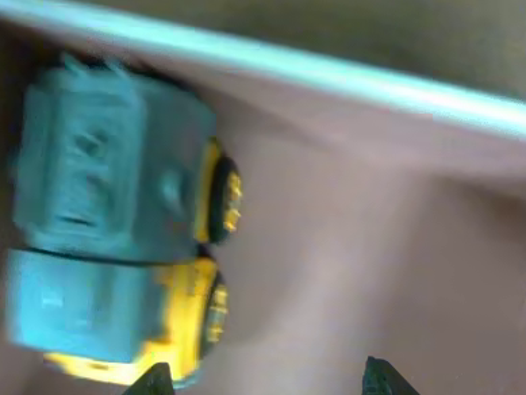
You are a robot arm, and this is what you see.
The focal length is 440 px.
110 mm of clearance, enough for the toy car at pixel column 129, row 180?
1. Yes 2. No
1
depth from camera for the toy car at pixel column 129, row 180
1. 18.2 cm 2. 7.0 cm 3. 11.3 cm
3
